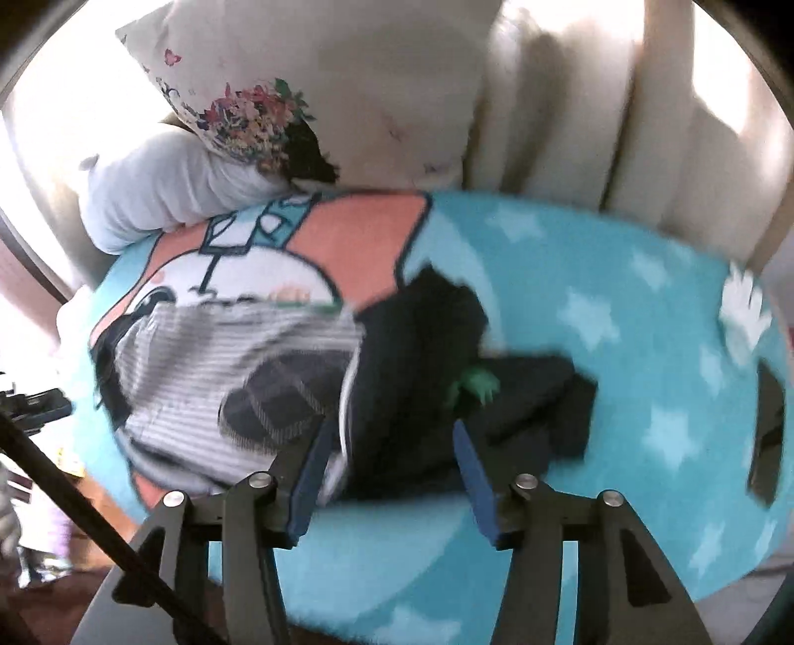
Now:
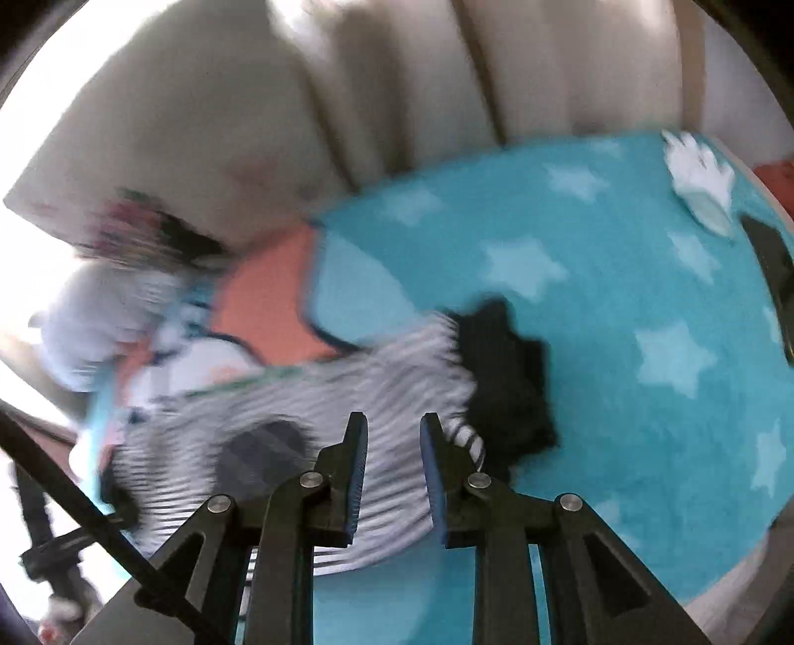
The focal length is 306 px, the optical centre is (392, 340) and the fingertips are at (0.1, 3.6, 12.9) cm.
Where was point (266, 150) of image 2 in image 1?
[421, 114]
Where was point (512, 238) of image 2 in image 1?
[589, 292]
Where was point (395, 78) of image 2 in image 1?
[550, 116]
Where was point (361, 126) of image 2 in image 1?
[506, 138]
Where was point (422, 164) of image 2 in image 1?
[533, 195]
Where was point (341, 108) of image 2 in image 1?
[498, 116]
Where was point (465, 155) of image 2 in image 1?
[573, 204]
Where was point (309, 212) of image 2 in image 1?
[422, 184]
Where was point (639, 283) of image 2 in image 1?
[667, 370]
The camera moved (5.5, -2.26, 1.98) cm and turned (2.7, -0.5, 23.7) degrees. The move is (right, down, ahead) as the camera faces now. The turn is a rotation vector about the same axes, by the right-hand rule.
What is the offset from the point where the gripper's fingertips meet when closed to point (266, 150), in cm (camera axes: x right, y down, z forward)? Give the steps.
Same point in image 1: (421, 114)
Lens distortion: too large to triangulate
Depth by eye: about 17.8 cm
Right of the camera: about -9.3 cm
Down from the camera: about -14.0 cm
From the fingertips = (right, down, depth) - fingertips = (-9.3, -14.0, 17.8) - (0.1, 3.6, 12.9) = (-9.4, -17.6, 4.9) cm
Between the fingers? no
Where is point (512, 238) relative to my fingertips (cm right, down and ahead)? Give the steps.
Same point in image 1: (589, 292)
Lens distortion: too large to triangulate
Depth by eye: about 21.3 cm
Right of the camera: about 9.2 cm
Down from the camera: about -7.9 cm
From the fingertips = (right, down, depth) - fingertips = (9.2, -7.9, 21.3) - (0.1, 3.6, 12.9) = (9.1, -11.5, 8.4) cm
Between the fingers? no
